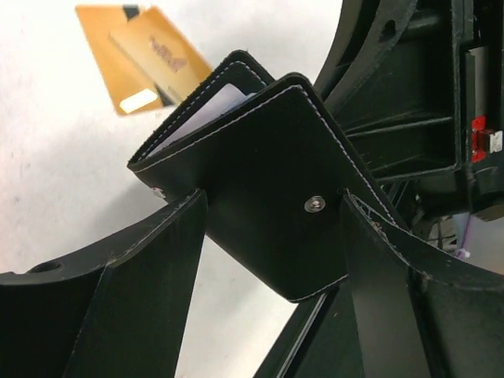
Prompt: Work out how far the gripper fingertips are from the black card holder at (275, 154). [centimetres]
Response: 2.9cm

